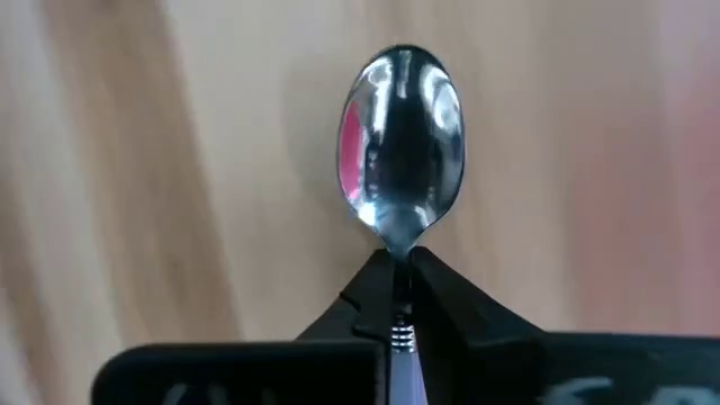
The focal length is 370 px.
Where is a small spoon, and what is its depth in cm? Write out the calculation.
Location: (401, 142)
Opposite edges: (344, 194), (453, 200)
Size in the image = sqrt((453 - 344)**2 + (200 - 194)**2) = 109 px
Actual size ~ 2.9 cm
Depth = focal length * actual size / size in the image = 370 * 2.9 / 109 = 9.8 cm
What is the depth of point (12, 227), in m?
0.124
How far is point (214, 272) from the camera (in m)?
0.118
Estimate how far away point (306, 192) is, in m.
0.109
